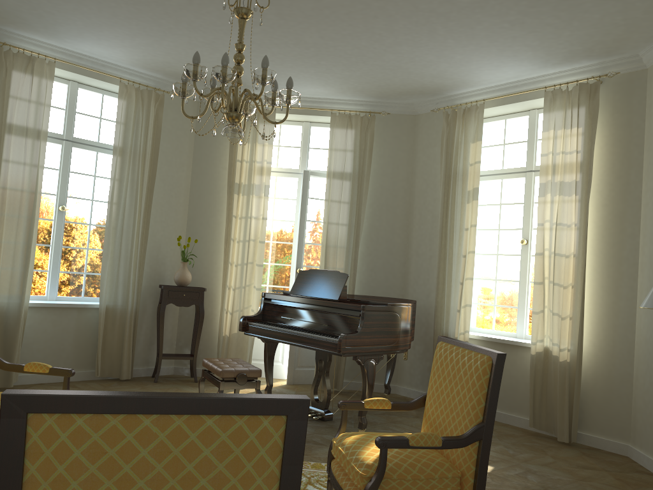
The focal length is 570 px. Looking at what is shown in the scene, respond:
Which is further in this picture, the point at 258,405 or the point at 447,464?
the point at 447,464

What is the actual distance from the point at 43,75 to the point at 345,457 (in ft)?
17.0

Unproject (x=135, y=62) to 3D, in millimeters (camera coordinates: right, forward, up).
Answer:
(-2148, 6362, 2048)

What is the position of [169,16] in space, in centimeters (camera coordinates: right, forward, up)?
(-142, 510, 206)

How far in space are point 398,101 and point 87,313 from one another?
4.46 meters

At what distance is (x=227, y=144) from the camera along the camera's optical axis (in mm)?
7243

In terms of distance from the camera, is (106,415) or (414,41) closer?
(106,415)

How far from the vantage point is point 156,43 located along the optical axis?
18.9 ft

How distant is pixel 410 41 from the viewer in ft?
17.2

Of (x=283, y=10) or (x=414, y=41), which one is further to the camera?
(x=414, y=41)

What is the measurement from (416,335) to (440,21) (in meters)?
3.61

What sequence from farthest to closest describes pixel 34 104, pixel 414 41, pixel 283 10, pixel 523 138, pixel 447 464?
pixel 523 138
pixel 34 104
pixel 414 41
pixel 283 10
pixel 447 464

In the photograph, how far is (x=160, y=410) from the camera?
1.26 metres

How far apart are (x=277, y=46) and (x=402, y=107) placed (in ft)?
6.89

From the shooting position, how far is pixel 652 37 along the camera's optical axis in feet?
15.7

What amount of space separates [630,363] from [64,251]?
6.00 meters

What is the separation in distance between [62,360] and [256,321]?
2.27 meters

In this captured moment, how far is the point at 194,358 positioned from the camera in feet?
22.1

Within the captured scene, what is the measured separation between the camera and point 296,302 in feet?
18.1

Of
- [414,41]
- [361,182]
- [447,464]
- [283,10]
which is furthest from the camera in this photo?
[361,182]

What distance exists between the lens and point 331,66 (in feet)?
19.7

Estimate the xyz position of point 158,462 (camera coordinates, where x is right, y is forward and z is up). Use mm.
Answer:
(-379, 1275, -489)

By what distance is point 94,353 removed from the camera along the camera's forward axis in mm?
6439
